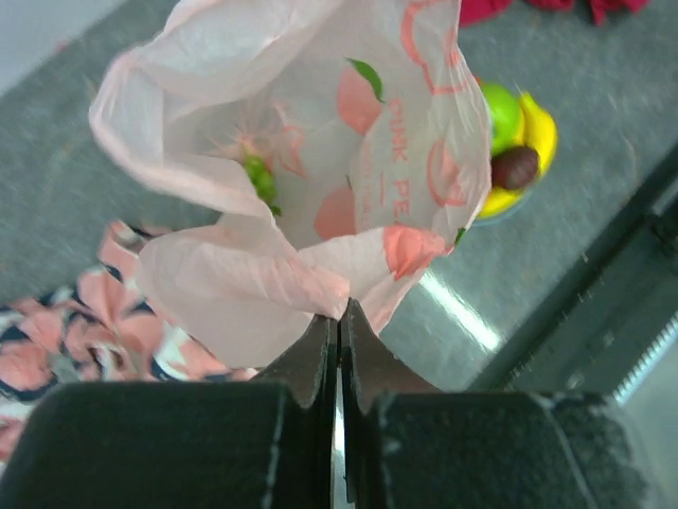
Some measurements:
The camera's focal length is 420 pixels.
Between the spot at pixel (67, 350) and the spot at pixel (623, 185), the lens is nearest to the spot at pixel (67, 350).
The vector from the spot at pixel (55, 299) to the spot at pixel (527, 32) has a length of 73.6 cm.
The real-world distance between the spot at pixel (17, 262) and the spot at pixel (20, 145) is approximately 15.4 cm.
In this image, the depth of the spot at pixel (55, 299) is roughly 49.0 cm.
